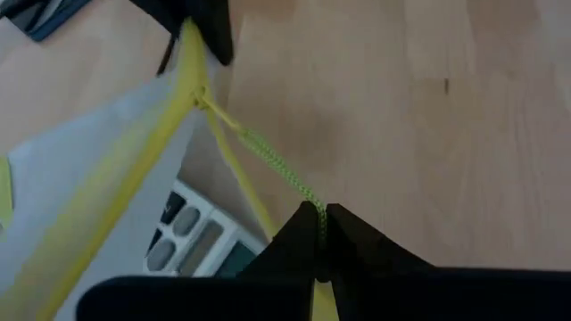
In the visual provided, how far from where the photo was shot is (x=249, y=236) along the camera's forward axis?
0.568 ft

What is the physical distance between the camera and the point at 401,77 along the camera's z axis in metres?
0.201

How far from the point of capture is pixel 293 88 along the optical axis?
0.695 feet

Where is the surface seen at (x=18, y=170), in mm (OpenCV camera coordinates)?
(-207, 6, 220)

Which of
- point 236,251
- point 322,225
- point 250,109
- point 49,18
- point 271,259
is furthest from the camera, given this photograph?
point 49,18

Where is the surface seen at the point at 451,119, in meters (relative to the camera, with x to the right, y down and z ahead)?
(0.105, -0.028, 0.183)

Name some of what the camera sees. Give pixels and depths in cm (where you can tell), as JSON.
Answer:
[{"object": "yellow woven pull cord", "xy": [277, 165]}, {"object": "calculator", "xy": [193, 236], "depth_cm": 17.6}]

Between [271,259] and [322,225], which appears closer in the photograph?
[271,259]

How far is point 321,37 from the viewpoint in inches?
8.88

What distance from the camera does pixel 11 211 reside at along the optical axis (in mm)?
206

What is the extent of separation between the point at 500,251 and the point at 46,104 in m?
0.351

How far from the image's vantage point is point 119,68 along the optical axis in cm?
25.0

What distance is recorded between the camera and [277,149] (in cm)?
19.6

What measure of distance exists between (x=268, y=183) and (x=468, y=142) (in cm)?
12.7

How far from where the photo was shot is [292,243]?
0.069 metres

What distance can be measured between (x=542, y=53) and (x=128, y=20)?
0.338 metres

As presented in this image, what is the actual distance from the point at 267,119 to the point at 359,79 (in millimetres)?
71

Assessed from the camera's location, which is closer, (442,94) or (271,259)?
(271,259)
